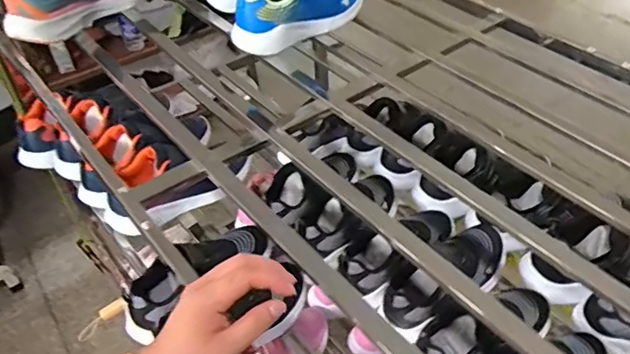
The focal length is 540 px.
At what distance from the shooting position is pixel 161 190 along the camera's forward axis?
2.017 feet

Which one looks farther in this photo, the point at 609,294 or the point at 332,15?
the point at 332,15

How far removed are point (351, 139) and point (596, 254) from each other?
404mm

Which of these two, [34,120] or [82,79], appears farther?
[82,79]

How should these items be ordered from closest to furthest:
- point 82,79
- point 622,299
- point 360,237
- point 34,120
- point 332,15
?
point 622,299
point 360,237
point 332,15
point 34,120
point 82,79

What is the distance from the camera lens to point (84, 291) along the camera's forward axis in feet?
5.73

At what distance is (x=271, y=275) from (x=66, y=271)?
1.58 m

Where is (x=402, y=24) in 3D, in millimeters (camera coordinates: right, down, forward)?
(144, -252, 878)

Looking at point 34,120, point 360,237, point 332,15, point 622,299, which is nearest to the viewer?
point 622,299

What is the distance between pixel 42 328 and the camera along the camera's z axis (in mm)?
1698

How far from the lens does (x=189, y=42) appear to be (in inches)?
83.28

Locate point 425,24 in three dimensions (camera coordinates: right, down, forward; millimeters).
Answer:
(186, -256, 886)

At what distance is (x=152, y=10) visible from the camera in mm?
2083

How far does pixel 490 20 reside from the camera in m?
0.84

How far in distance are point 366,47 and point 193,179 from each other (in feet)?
1.28

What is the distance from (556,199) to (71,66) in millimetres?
1658

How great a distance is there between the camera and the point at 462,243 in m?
0.70

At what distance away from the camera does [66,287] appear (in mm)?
1777

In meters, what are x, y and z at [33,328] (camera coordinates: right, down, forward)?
(-0.805, 0.437, 1.687)

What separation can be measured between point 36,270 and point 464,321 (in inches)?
63.87

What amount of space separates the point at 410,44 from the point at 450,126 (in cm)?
17.9

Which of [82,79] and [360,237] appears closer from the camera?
[360,237]

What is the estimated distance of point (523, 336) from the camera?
0.48m
